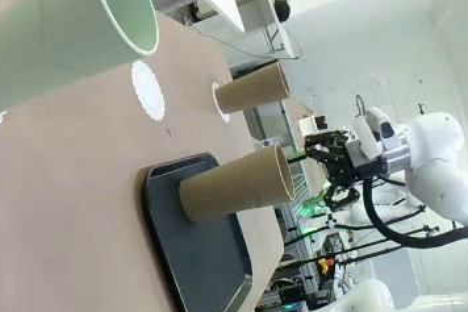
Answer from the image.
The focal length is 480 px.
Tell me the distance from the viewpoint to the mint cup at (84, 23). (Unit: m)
0.258m.
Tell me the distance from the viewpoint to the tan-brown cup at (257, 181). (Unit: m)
0.648m.
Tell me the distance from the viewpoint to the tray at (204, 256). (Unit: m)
0.776m.
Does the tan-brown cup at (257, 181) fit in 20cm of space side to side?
Yes.
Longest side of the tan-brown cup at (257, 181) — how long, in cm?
16.5cm.
